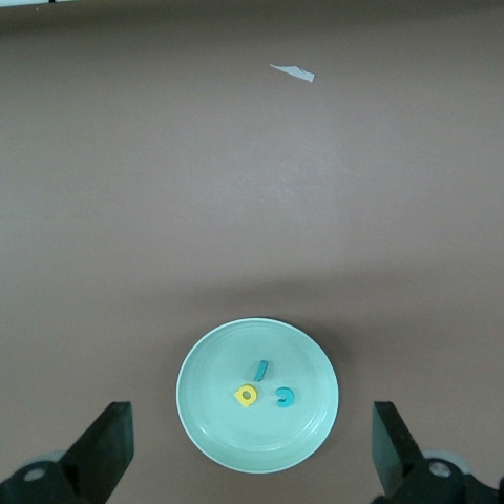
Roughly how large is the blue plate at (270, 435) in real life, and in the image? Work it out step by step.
Real size ≈ 19.7 cm
Opposite edges: (201, 339), (313, 452)
Size in the image = √((313 - 201)² + (452 - 339)²) = 159 px
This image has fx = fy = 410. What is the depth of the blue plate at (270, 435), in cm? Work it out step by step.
Distance from the camera = focal length · real size / size in the image = 410 · 19.7 / 159 = 50.8 cm
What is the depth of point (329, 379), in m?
0.498
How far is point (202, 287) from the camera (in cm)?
51.0
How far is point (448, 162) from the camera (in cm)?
49.0
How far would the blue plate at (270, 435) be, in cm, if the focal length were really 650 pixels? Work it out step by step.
Distance from the camera = focal length · real size / size in the image = 650 · 19.7 / 159 = 80.5 cm
